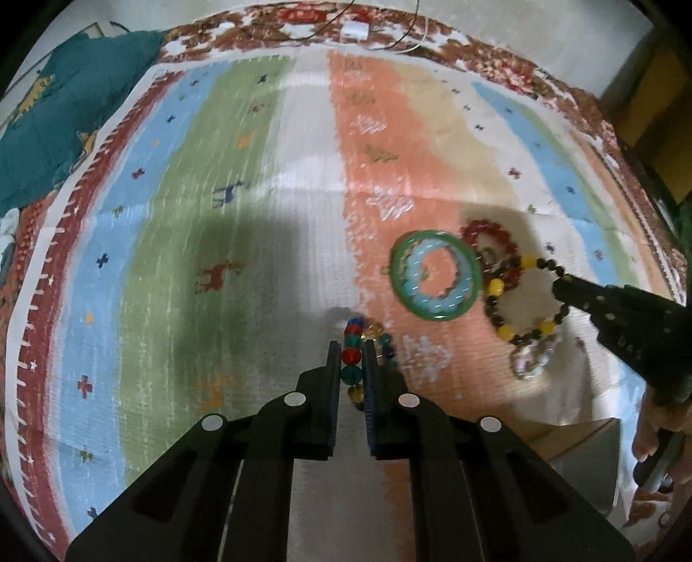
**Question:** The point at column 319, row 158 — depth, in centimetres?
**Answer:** 23.9 centimetres

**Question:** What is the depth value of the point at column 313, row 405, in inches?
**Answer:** 3.1 inches

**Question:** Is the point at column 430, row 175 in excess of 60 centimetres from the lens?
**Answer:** No

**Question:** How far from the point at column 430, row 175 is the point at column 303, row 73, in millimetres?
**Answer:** 283 millimetres

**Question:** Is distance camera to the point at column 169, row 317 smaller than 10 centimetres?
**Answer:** No

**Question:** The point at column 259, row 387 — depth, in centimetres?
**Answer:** 15.1 centimetres

